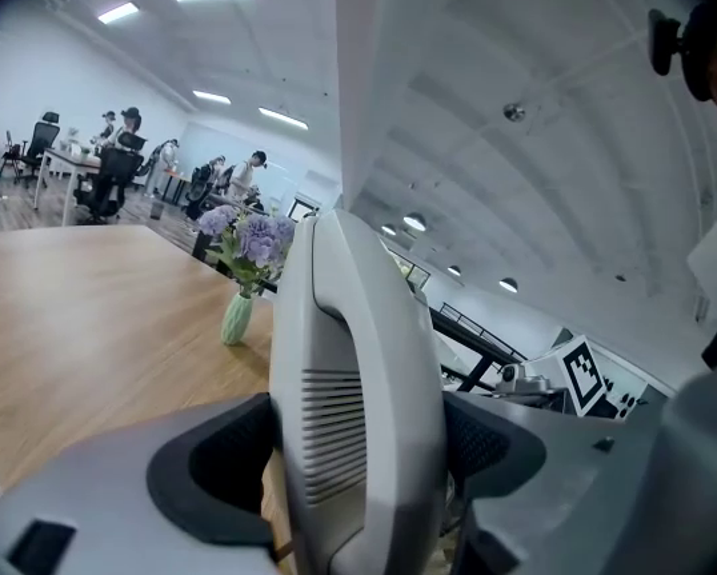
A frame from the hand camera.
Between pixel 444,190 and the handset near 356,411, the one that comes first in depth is the handset near 356,411.
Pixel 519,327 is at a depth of 4.8m.
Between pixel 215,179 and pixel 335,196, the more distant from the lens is pixel 335,196.
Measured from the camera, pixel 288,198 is 4.6m away.
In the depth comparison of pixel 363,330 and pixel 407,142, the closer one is pixel 363,330.
